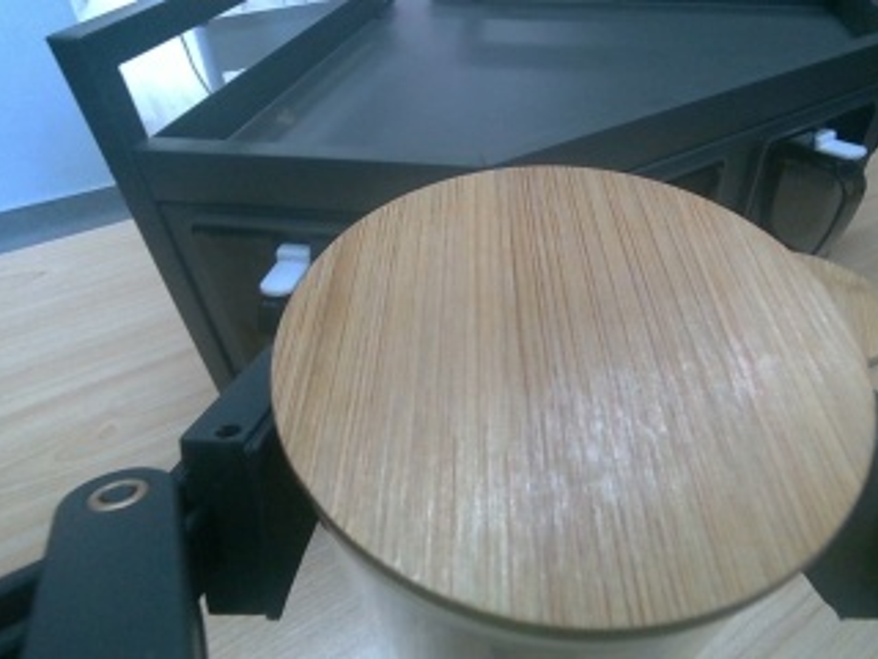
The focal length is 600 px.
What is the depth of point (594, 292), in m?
0.069
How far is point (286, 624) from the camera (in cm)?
22.5
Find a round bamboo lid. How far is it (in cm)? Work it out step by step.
Pixel: (574, 399)
Edges: (272, 385), (875, 415)
Span in pixels = sqrt((875 - 272)^2 + (415 - 385)^2) = 604 px
Physical span: about 6.0 cm
Depth = focal length * physical span / span in pixels = 600 * 6.0 / 604 = 6.0 cm
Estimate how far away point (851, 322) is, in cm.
22.4
